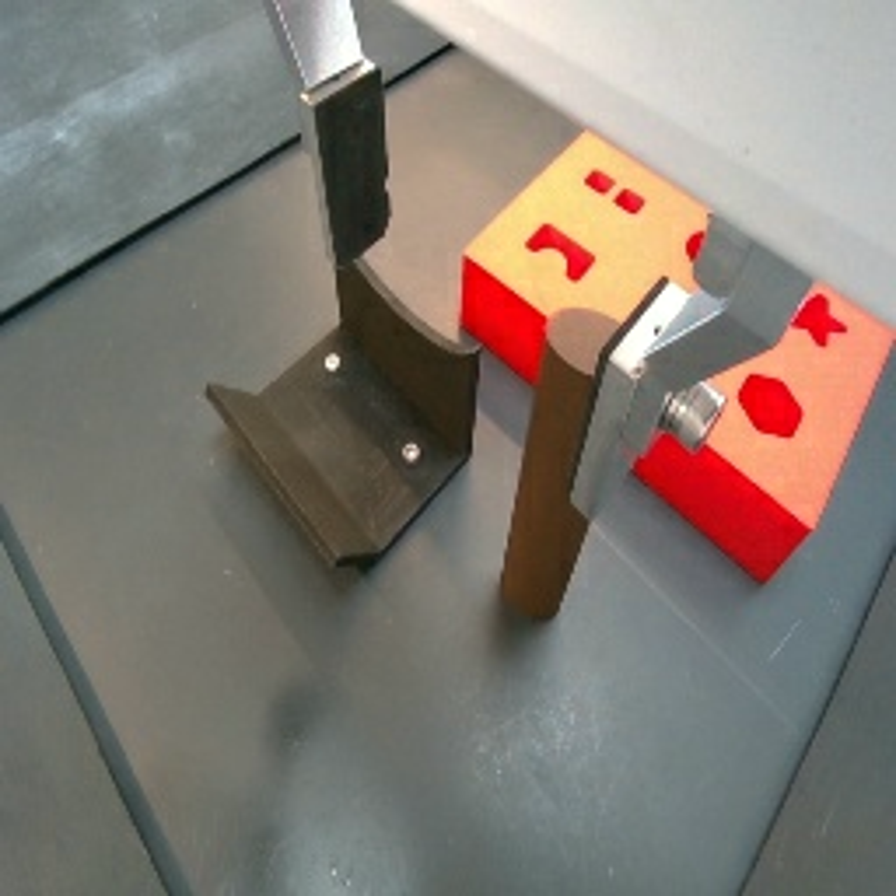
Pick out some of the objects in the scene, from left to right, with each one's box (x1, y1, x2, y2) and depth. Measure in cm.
1. black plastic bracket: [206, 262, 480, 564], 34.7 cm
2. orange shape sorter box: [462, 133, 892, 581], 36.5 cm

